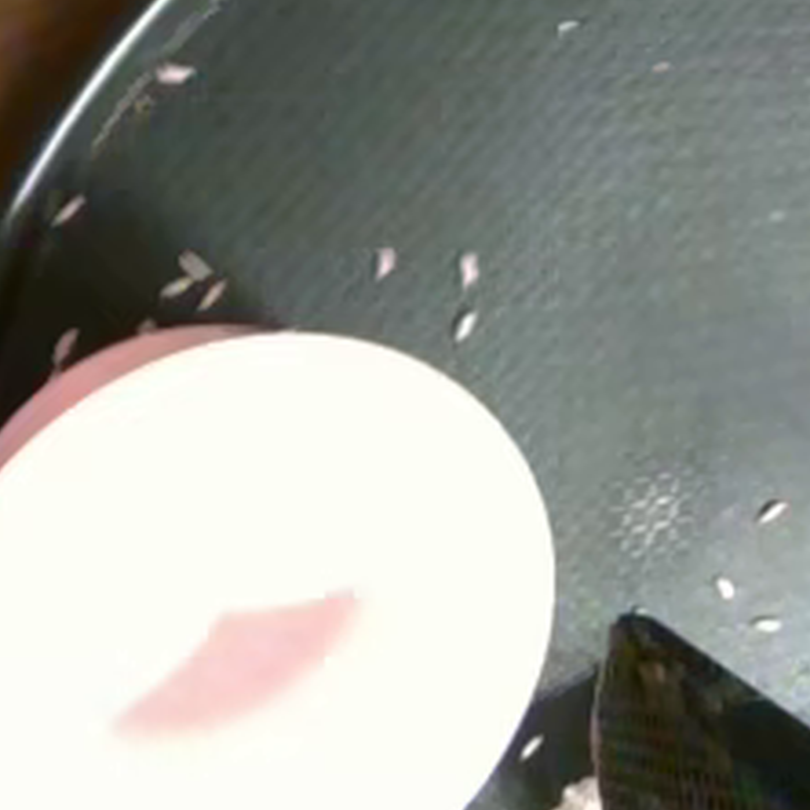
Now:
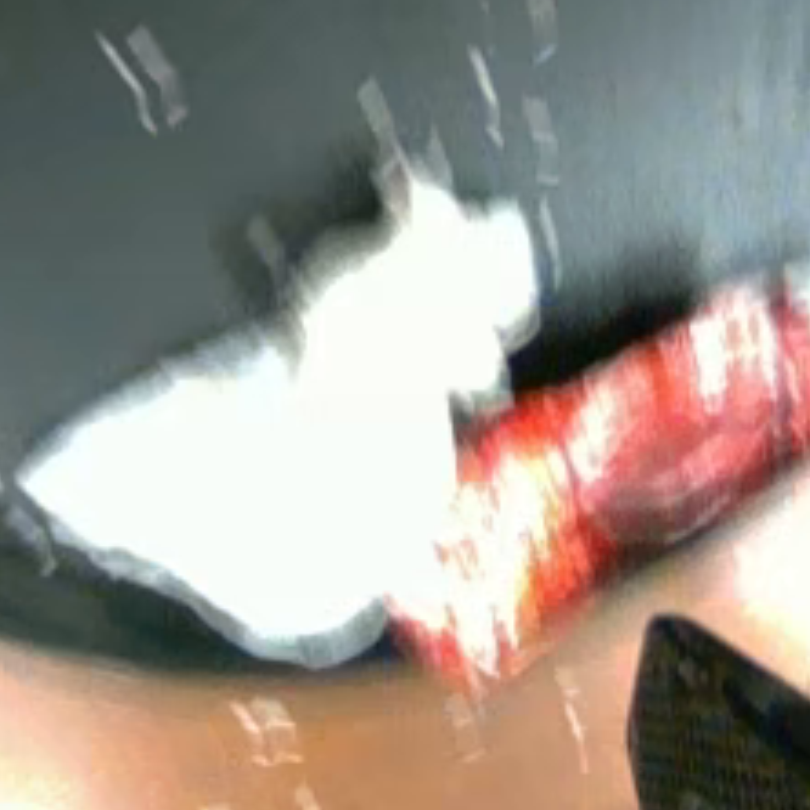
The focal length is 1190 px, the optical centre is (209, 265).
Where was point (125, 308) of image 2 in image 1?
out of view
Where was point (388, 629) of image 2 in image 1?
out of view
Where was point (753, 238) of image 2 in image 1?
out of view
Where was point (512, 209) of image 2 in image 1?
hidden
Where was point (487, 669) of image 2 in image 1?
out of view
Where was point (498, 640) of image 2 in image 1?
out of view
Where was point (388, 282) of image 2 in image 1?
hidden
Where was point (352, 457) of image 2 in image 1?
out of view
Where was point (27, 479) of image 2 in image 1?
out of view
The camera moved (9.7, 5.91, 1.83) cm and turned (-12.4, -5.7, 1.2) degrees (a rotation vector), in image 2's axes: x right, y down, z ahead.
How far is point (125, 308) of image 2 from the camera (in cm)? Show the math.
In image 1: out of view, so can't triangulate
Depth ≈ 28.6 cm
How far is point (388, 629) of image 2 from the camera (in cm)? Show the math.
In image 1: out of view, so can't triangulate
Depth ≈ 34.2 cm
